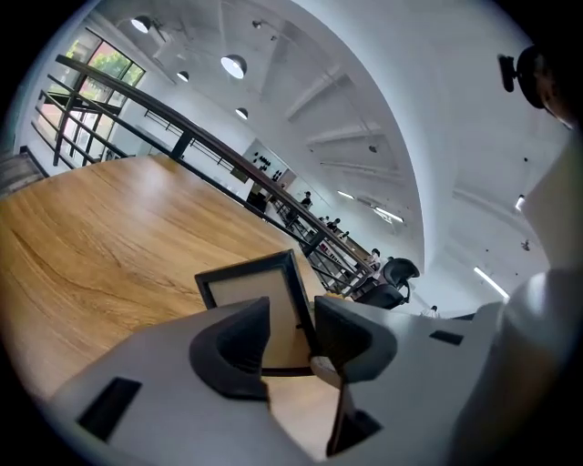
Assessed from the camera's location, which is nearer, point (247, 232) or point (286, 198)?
point (247, 232)

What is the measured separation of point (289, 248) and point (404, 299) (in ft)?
2.354

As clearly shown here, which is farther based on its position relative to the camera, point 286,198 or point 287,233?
point 287,233

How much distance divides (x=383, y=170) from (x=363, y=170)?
2.955ft

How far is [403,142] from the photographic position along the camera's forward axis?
0.980m

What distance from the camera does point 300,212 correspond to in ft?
3.403

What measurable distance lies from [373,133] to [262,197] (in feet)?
15.299

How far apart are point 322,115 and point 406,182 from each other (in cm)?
328.4

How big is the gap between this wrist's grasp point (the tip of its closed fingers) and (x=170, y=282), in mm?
227

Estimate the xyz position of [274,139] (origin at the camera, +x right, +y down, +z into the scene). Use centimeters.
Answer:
(-68.7, -374.6, 495.2)

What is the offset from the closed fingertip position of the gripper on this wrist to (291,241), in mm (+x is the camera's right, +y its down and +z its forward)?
(-12, 16, 830)

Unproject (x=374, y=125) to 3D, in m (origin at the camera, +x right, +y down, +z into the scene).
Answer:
(1.846, -2.367, 2.308)

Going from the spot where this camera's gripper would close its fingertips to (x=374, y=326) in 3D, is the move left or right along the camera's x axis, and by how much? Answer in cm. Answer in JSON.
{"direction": "right", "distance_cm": 2.9}

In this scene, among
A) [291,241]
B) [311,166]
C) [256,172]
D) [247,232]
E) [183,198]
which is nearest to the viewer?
[183,198]

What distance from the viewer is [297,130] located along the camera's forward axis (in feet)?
15.792

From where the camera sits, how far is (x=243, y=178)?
5347 mm

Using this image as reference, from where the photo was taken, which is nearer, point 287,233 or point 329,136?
point 287,233

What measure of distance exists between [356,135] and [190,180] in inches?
160.79

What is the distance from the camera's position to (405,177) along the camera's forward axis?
4.425 ft

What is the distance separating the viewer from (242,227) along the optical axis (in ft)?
1.842

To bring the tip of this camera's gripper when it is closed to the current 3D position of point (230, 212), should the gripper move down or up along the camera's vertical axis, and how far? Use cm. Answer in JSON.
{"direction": "up", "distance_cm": 14.1}

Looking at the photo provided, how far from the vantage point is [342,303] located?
0.079m

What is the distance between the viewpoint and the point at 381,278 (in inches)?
24.54

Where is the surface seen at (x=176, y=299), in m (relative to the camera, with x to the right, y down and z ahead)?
(-0.184, 0.110, 0.168)

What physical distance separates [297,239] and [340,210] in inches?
196.89

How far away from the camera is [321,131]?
4.028m

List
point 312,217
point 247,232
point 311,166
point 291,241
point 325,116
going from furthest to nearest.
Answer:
point 311,166 > point 325,116 > point 312,217 > point 291,241 > point 247,232
